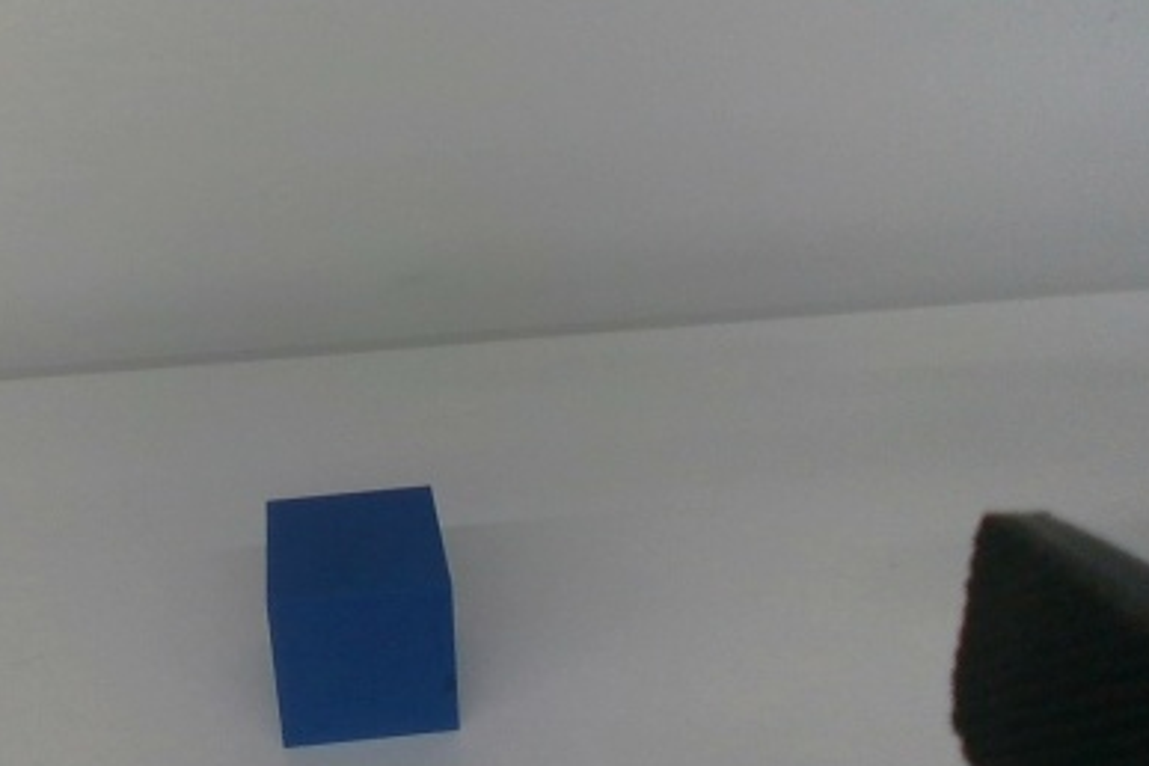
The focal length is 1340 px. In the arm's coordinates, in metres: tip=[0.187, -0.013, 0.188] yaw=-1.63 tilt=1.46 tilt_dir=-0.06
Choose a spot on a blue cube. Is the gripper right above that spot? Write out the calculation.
Blue cube: at (363, 616)
Where the gripper would land: below the image
Gap right in the image ≈ -0.009 m
Gap up in the image ≈ 0.187 m
Image right, in the arm's axes = (cos(yaw), sin(yaw)) = (cos(-1.63), sin(-1.63)) = (-0.059, -0.998)
Image up, in the arm's axes = (-sin(yaw), cos(yaw)) = (0.998, -0.059)
Move = gap right × image right + gap up × image up = -0.009 × (-0.059, -0.998) + 0.187 × (0.998, -0.059) = (0.187, -0.002) m
New position = tip + move = (0.187, -0.013) + (0.187, -0.002) = (0.374, -0.015) m
Length of the move = √(0.187² + (-0.002)²) = 0.187 m
Lined up (within 0.02 m)? 0.187 ≥ 0.02, so no
